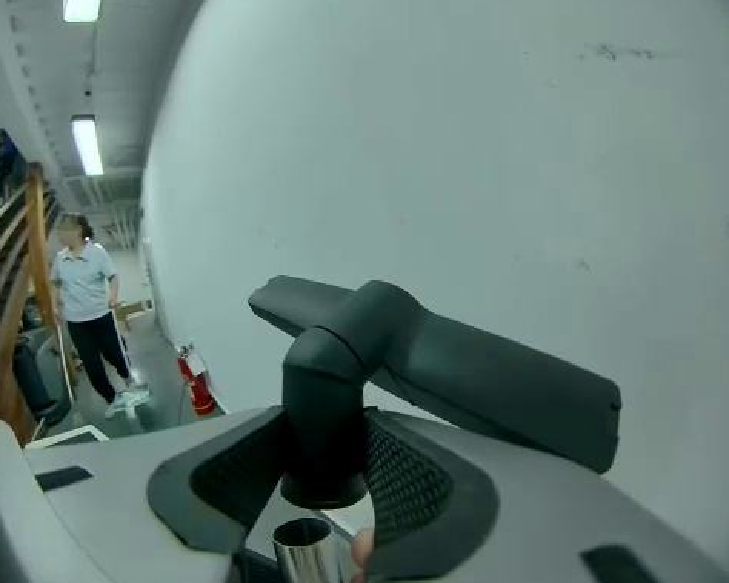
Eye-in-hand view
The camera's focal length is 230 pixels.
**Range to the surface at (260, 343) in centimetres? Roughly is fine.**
55 centimeters

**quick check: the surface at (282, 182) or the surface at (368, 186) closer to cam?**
the surface at (368, 186)

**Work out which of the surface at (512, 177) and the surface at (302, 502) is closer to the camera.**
the surface at (302, 502)

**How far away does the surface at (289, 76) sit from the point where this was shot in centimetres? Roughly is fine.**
31 centimeters

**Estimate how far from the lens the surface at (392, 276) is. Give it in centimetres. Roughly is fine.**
29 centimeters

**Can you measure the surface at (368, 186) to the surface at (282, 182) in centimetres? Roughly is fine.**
19 centimeters

